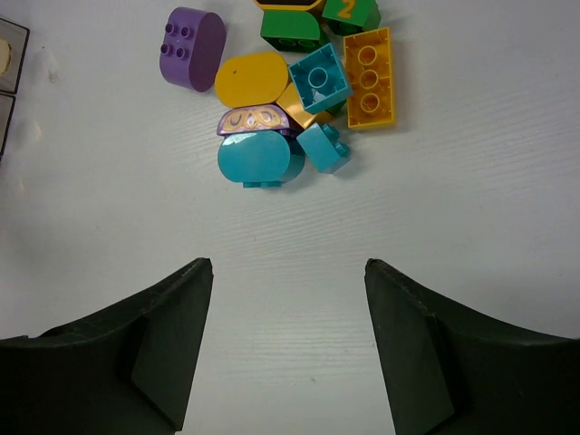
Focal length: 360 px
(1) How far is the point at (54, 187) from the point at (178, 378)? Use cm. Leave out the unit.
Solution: 39.0
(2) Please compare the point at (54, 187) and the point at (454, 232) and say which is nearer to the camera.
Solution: point at (454, 232)
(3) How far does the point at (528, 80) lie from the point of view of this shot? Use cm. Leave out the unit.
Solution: 22.3
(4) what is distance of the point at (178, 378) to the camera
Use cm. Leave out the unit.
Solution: 10.8
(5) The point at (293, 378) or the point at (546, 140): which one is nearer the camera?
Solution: point at (546, 140)
